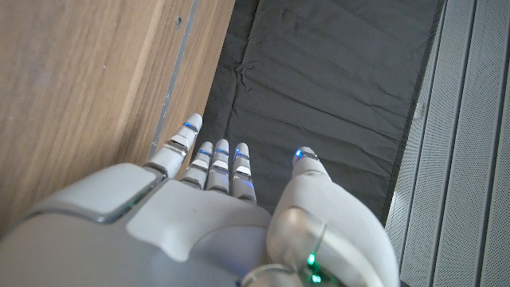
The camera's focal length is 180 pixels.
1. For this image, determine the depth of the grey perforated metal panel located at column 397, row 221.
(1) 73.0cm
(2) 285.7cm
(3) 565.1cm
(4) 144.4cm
(4) 144.4cm
